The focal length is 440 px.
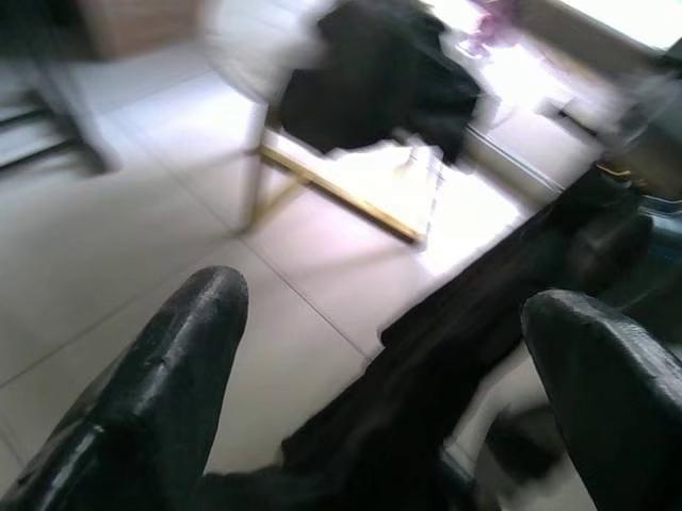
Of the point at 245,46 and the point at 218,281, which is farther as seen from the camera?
the point at 245,46

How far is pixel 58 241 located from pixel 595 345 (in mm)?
1098

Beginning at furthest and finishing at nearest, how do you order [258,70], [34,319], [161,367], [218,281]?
[34,319], [258,70], [218,281], [161,367]

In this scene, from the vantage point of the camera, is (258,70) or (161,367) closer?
(161,367)

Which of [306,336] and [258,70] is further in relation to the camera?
[306,336]

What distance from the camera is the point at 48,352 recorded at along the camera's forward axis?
0.832 metres

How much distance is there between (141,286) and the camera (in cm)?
90.7

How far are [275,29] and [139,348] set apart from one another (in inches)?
28.79

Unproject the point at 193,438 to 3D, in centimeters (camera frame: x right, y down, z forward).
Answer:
(-2.4, 2.9, 6.8)

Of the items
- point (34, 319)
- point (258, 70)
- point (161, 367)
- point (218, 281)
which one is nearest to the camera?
point (161, 367)

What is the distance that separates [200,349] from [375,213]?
1034mm

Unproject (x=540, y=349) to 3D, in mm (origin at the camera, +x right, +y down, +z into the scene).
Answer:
(44, 20, 92)

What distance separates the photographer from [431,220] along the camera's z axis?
108.3 centimetres

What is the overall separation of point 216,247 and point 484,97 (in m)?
0.645

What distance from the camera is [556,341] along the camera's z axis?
89mm

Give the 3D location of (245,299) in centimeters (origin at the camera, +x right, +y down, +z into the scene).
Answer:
(-2.2, 0.9, 10.0)

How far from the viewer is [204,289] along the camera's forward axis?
8.5 centimetres

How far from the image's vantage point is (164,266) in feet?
3.072

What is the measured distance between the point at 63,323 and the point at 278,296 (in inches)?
17.28

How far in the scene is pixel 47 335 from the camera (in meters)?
0.845

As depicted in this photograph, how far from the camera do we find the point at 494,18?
2.688 ft

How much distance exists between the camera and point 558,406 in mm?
82

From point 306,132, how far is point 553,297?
1.941ft
